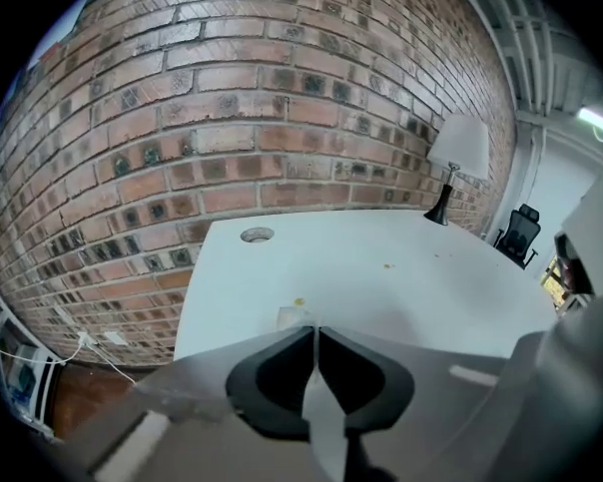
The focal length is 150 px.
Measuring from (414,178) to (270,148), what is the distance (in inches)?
19.50

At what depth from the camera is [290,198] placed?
0.351 metres

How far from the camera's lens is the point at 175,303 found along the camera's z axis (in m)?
0.369

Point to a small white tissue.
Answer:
(289,317)

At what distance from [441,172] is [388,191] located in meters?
0.354

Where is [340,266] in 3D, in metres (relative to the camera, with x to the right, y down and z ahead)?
(0.053, 0.035, 0.196)

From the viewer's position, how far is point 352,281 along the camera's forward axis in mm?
173

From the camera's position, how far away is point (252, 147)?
272 millimetres

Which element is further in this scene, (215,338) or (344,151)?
(344,151)

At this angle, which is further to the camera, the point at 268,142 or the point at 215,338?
the point at 268,142

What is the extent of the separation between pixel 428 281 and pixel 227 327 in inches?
10.11

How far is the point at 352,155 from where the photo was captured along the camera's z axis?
13.50 inches

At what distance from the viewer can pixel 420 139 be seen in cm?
37.0

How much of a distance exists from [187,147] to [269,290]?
0.305 m

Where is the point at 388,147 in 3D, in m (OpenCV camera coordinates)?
(0.244, -0.274, 0.358)

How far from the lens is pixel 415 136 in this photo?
360 mm

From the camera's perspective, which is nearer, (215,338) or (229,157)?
(215,338)

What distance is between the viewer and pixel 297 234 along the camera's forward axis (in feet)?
0.893
